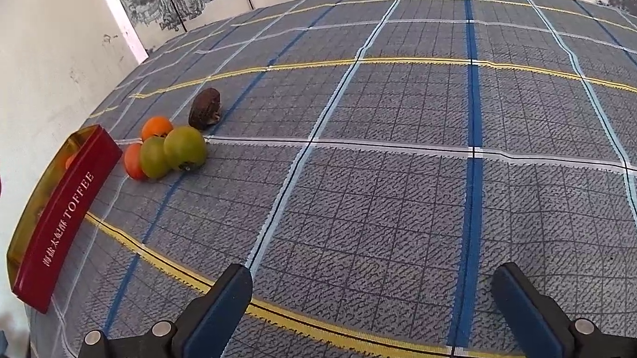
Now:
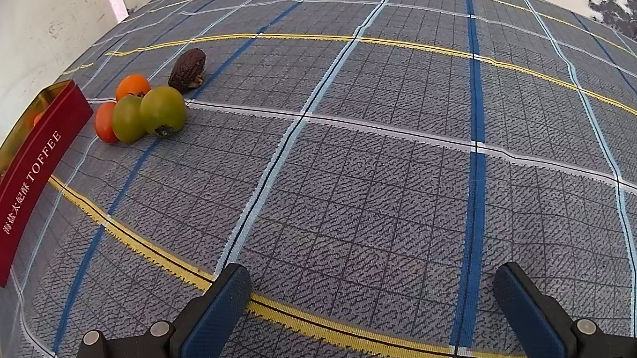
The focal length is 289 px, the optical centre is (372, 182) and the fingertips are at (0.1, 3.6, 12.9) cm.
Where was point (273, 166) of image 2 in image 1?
[285, 190]
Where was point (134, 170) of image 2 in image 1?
[164, 203]
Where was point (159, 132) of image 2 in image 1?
[183, 168]
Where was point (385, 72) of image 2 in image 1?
[386, 90]
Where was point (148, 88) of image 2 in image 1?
[170, 128]
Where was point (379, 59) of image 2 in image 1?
[380, 78]
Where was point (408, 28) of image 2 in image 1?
[407, 43]
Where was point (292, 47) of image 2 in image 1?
[299, 77]
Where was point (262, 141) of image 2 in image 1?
[275, 168]
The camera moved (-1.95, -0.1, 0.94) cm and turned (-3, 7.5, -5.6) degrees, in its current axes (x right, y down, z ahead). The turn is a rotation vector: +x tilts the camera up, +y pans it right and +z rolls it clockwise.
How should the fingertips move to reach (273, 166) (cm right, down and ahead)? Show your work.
Match in image 1: (285, 190)
Lens distortion: small
Without the rotation = (285, 190) rotated by (3, -7.5, 5.6) degrees = (242, 164)
Disparity in x = 242 − 273 = -31 px
Pixels from centre = 242 − 372 = -130 px
Depth = (focal length × move right − pixels from centre × move ahead) / disparity = (289 × (-1.95) − (-130) × 0.94) / (-31) = (-563.55 − (-122.2)) / (-31) = -441.35 / (-31) = 14.2 cm
Right of the camera ≈ -5.2 cm
Down from the camera ≈ -0.9 cm
From the fingertips = (right, down, depth) − fingertips = (-5.2, -0.9, 14.2) − (0.1, 3.6, 12.9) = (-5.3, -4.5, 1.3) cm
If I closed now, would that point be between the fingertips? no
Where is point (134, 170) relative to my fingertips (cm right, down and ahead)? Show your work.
Match in image 1: (164, 203)
Lens distortion: too large to triangulate
Depth ≈ 14.6 cm
Right of the camera ≈ -16.2 cm
Down from the camera ≈ -0.8 cm
From the fingertips = (right, down, depth) − fingertips = (-16.2, -0.8, 14.6) − (0.1, 3.6, 12.9) = (-16.3, -4.4, 1.7) cm
If I closed now, would that point be between the fingertips? no
